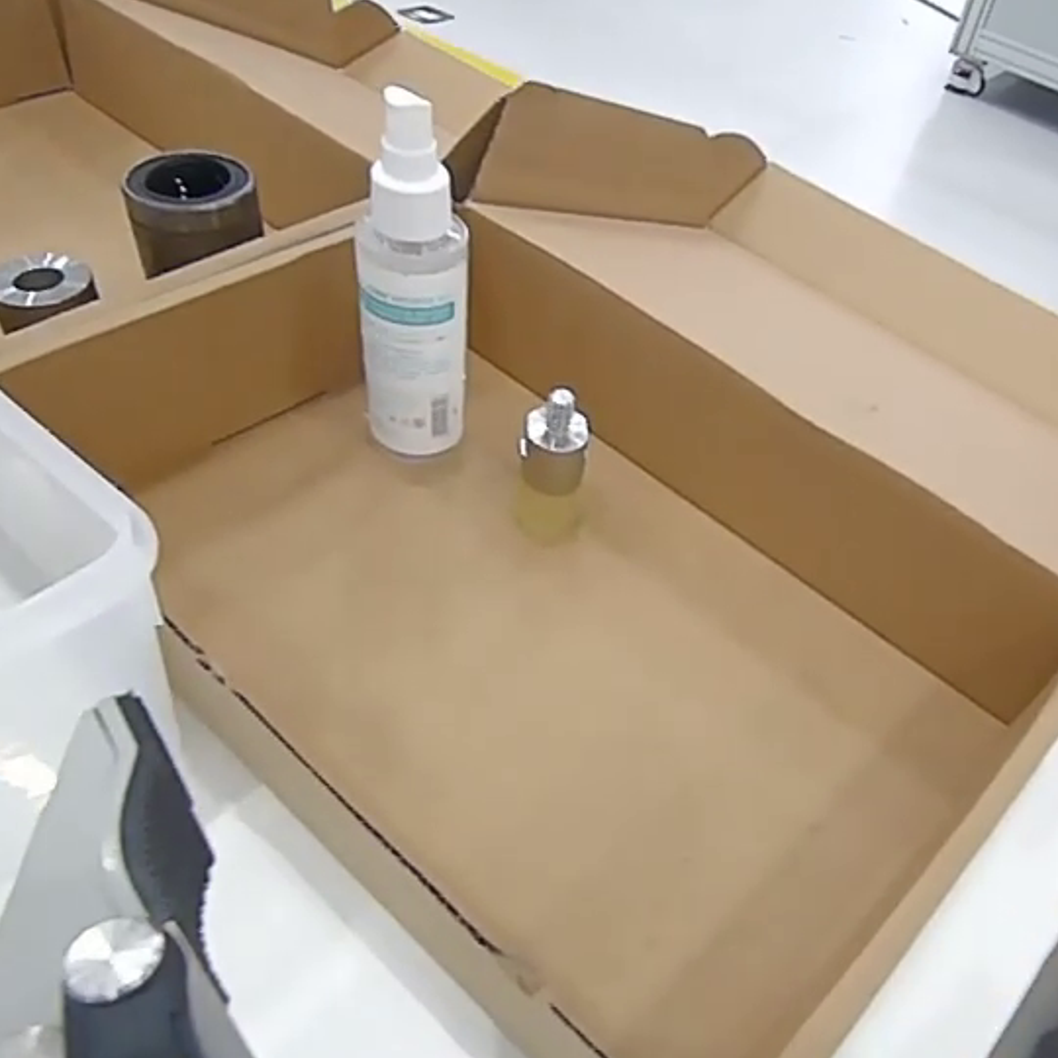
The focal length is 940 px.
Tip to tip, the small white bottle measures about 13.5 cm.
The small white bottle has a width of 3.8 cm.
